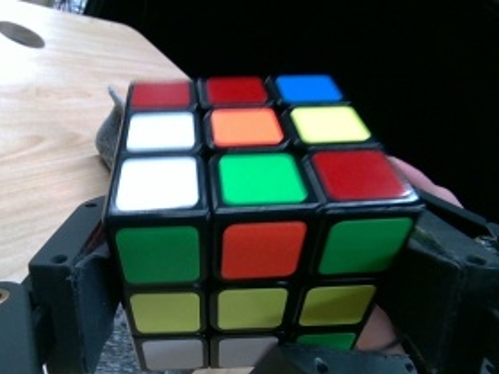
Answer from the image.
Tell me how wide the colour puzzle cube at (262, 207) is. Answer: Roughly 5.6 cm
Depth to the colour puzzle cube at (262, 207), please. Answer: Roughly 6.8 cm
